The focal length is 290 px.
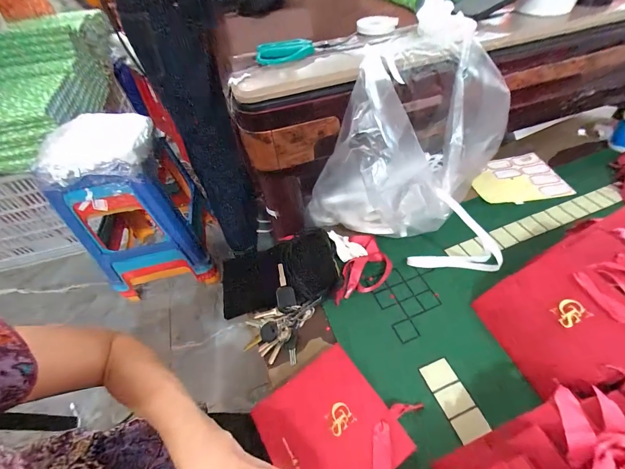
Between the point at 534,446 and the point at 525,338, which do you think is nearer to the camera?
the point at 534,446

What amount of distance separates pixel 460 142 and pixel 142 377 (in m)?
0.464

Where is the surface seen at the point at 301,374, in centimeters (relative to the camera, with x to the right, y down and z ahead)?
(-1.5, 18.2, 37.3)

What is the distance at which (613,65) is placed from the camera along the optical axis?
0.496 m

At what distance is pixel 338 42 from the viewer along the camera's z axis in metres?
0.426

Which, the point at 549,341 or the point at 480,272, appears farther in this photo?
the point at 480,272

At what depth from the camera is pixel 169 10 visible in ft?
2.150

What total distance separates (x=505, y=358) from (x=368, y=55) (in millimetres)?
444

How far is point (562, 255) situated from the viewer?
1.213ft

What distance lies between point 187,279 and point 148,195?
413 mm

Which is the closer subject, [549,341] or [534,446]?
[534,446]

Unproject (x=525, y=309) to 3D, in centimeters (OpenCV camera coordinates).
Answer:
(28.1, 9.9, 37.8)

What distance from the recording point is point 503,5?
1.482ft

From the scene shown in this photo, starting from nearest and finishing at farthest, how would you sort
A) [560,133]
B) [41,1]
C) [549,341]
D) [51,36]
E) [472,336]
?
[549,341] < [472,336] < [560,133] < [51,36] < [41,1]

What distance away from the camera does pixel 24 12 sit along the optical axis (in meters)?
1.637

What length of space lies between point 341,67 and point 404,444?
0.460 m

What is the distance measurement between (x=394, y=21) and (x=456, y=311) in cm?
46.5

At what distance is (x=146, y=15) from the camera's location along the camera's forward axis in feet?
2.293

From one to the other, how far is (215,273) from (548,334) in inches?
37.47

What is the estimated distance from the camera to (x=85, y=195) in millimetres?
755

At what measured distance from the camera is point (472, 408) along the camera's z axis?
345 mm

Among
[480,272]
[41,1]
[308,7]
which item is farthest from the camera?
[41,1]

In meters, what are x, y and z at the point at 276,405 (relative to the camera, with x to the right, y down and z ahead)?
(-0.046, 0.215, 0.358)
